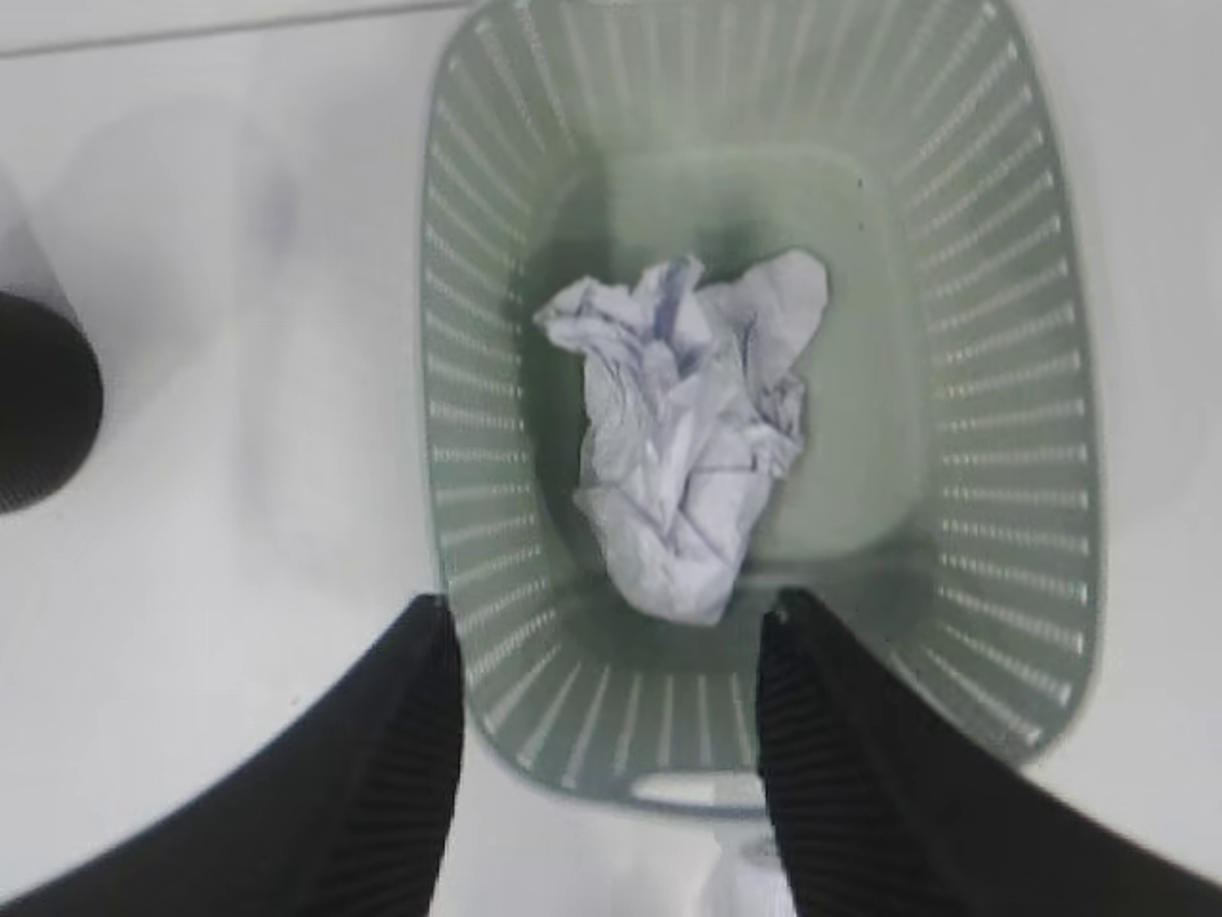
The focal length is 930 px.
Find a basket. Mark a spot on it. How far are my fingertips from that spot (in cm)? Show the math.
Where the fingertips would meet: at (606, 619), depth ≈ 12.1 cm
Basket: at (478, 478), depth ≈ 25.9 cm
Forward = object depth − fingertip depth = 25.9 − 12.1 = 13.8 cm
Right of the fingertips ≈ -3.7 cm
Down from the fingertips ≈ -1.0 cm
Total distance = √(forward² + right² + down²) = √(13.8² + (-3.7)² + (-1.0)²) = 14.3 cm
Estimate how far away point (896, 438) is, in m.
0.301
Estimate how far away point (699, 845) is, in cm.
30.2
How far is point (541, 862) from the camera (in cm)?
30.6
